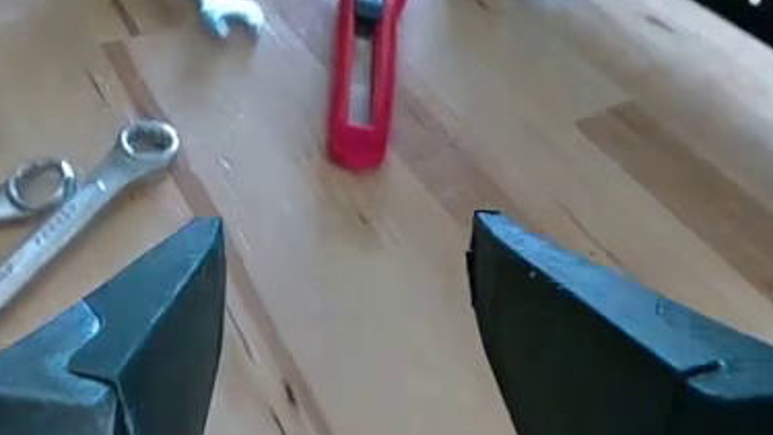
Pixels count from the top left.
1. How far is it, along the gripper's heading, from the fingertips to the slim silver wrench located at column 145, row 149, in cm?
Roughly 14.0 cm.
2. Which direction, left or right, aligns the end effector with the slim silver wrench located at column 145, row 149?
The slim silver wrench located at column 145, row 149? left.
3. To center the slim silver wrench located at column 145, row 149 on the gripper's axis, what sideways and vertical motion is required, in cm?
It's 6.5 cm left and 4.2 cm down.
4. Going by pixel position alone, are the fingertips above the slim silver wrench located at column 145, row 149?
No.
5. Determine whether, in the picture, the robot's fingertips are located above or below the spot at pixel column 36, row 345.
In the picture, the robot's fingertips are above the spot at pixel column 36, row 345.
